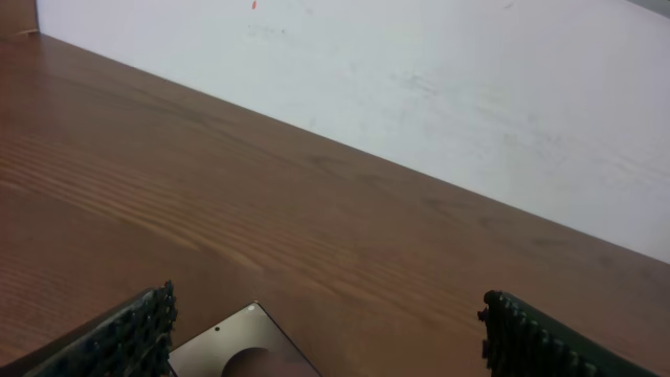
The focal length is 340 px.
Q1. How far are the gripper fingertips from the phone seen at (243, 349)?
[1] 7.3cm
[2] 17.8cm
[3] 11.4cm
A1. [2]

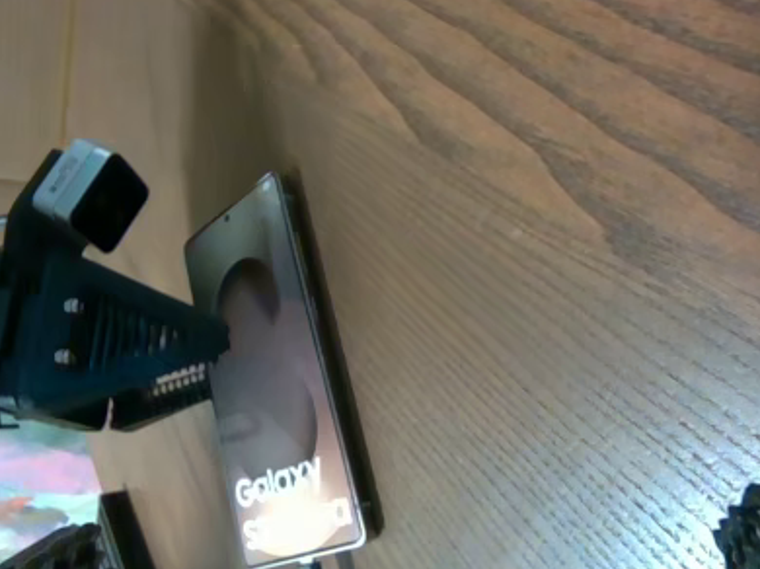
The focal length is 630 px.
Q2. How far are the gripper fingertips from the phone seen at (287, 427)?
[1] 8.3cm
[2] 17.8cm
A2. [2]

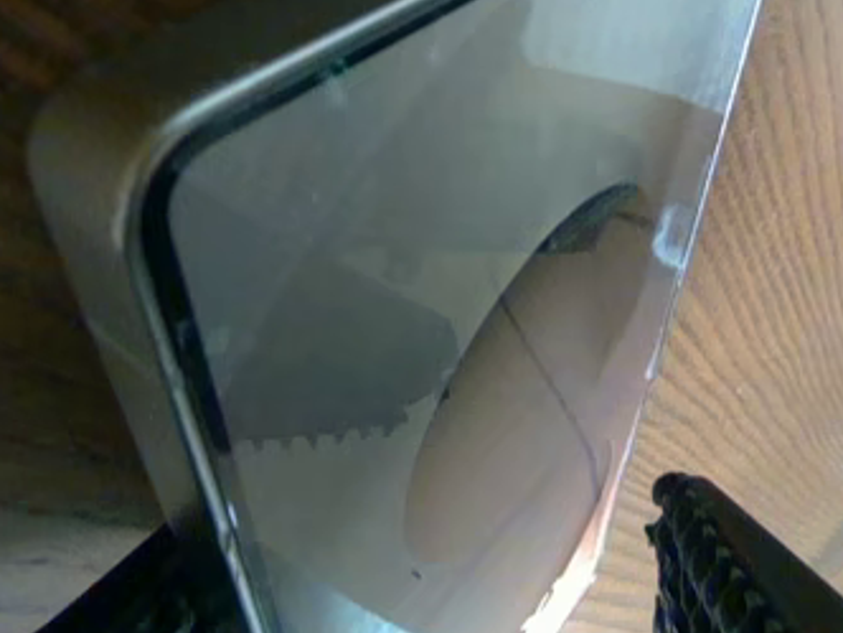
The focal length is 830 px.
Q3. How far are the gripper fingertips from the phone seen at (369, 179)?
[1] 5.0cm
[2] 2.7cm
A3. [1]

